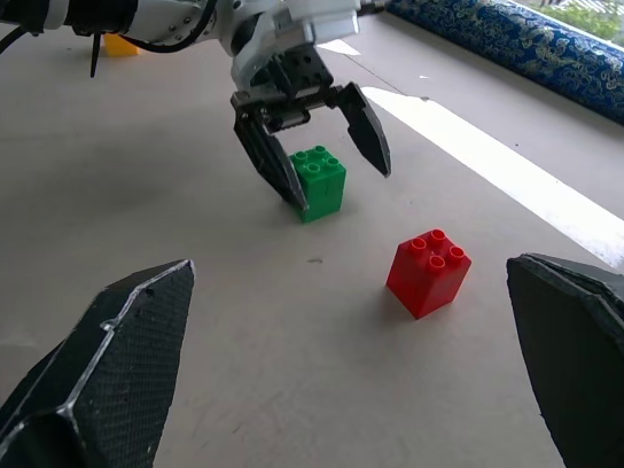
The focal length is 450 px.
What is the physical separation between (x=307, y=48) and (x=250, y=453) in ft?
0.814

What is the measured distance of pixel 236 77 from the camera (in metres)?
0.310

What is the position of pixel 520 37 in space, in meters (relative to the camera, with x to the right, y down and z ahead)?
(0.262, -0.248, 0.556)

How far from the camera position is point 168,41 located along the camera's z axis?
325mm

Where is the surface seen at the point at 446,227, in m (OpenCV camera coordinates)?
(0.097, -0.005, 0.325)

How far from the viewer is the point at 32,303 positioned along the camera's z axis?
24.9cm

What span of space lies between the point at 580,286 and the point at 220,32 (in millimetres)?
316

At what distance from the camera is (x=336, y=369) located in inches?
9.39

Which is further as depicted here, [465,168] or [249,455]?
[465,168]

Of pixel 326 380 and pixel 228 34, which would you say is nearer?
pixel 326 380

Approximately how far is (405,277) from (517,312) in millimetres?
167

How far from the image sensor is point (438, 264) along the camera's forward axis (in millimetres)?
249

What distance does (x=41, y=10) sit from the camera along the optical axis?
0.260 m

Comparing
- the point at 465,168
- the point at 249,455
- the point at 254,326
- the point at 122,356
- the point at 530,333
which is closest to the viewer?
the point at 122,356

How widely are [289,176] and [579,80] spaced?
426mm

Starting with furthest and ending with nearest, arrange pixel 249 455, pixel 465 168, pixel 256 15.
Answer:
pixel 465 168 > pixel 256 15 > pixel 249 455

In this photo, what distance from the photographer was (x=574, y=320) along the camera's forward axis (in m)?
0.073

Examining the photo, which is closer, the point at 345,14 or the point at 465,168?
the point at 345,14

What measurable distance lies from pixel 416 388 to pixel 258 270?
0.114 metres

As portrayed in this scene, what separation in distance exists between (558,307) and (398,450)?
0.525 ft

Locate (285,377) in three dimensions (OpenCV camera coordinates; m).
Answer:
(-0.014, 0.073, 0.233)

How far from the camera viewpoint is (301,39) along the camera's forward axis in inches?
10.56

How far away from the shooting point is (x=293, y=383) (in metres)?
0.231
